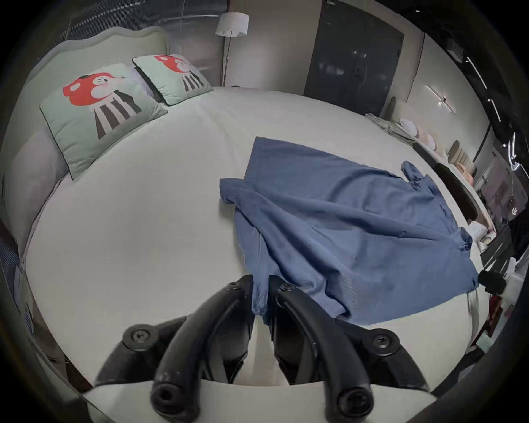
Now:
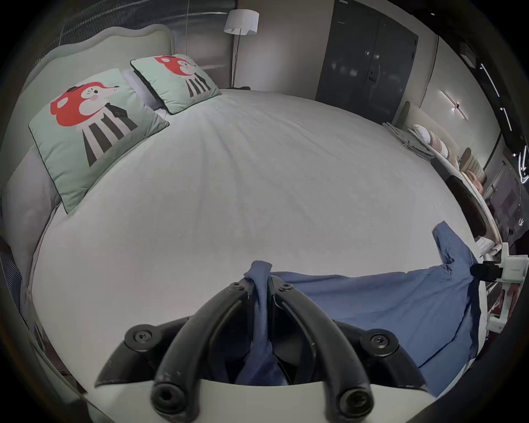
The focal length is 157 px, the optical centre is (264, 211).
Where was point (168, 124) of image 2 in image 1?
[166, 112]
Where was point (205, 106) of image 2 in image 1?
[200, 100]
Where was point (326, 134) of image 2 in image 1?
[306, 117]
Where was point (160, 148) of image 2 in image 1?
[161, 127]
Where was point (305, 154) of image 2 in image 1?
[285, 128]
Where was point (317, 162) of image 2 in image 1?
[295, 133]
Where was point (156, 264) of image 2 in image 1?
[157, 194]
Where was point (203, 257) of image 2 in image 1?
[197, 185]
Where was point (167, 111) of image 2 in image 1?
[165, 103]
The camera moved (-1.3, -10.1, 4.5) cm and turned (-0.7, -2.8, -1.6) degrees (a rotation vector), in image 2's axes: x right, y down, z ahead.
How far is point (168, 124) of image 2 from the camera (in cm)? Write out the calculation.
Match in image 1: (166, 112)
Lens distortion: too large to triangulate
Depth: about 42.4 cm
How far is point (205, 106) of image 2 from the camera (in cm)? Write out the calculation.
Match in image 1: (200, 100)
Lens distortion: too large to triangulate
Depth: about 56.6 cm
